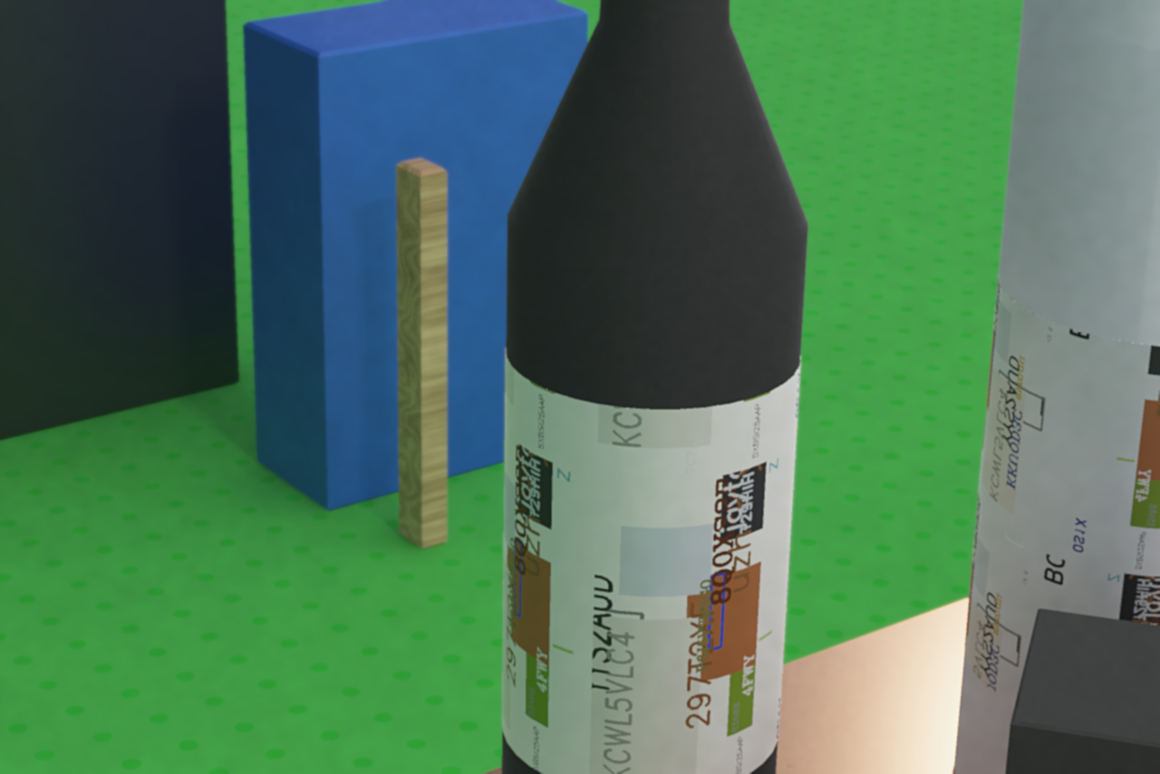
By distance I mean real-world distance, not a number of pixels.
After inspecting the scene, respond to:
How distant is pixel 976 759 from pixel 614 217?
0.220 metres

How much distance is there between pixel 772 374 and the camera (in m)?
0.617

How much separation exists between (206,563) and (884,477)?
74.0cm

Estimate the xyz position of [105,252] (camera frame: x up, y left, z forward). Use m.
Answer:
(0.148, 0.521, 2.735)

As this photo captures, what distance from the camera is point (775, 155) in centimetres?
61.2

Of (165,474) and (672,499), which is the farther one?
(165,474)

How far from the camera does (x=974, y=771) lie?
72.0 centimetres

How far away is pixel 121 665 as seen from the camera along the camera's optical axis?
89.80 inches

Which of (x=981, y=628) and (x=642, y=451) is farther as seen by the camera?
(x=981, y=628)

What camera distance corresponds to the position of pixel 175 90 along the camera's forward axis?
2.721 metres

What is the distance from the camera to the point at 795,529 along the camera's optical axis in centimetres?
257.2

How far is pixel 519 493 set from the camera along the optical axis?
2.091 ft

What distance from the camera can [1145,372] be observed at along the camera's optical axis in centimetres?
64.2

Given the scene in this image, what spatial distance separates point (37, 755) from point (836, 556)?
83.3cm

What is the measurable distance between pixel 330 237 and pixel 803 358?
2.472ft

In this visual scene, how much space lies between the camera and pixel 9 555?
2482mm

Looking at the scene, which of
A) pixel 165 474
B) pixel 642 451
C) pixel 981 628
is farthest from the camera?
pixel 165 474

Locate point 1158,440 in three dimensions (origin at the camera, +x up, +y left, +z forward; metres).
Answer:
(-0.014, -0.151, 0.648)

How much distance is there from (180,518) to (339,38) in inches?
20.58

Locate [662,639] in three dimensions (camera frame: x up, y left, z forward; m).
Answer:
(-0.064, -0.021, 0.631)

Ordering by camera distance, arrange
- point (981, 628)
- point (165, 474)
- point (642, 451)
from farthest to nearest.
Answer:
point (165, 474) > point (981, 628) > point (642, 451)

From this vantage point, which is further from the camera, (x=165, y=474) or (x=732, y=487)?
(x=165, y=474)

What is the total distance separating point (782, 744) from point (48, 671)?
1.619 meters
